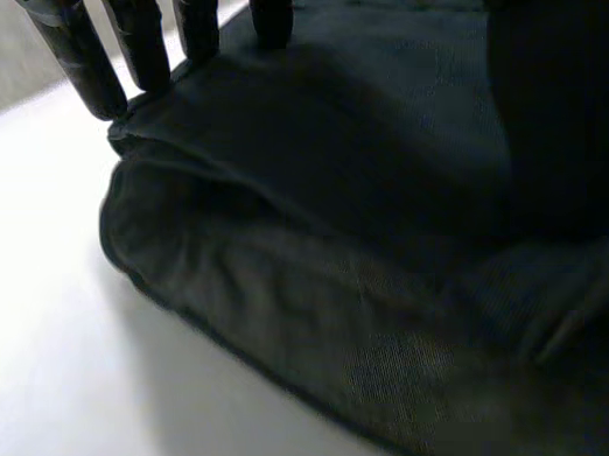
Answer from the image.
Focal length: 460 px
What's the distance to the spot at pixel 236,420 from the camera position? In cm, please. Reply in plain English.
22.4 centimetres or so.

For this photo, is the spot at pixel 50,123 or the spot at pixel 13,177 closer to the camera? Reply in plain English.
The spot at pixel 13,177.

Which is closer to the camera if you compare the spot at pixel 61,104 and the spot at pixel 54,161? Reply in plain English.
I'd say the spot at pixel 54,161.

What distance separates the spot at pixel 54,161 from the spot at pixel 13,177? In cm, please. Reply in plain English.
That's roughly 3.8 centimetres.

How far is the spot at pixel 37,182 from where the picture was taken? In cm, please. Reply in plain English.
39.6 centimetres or so.

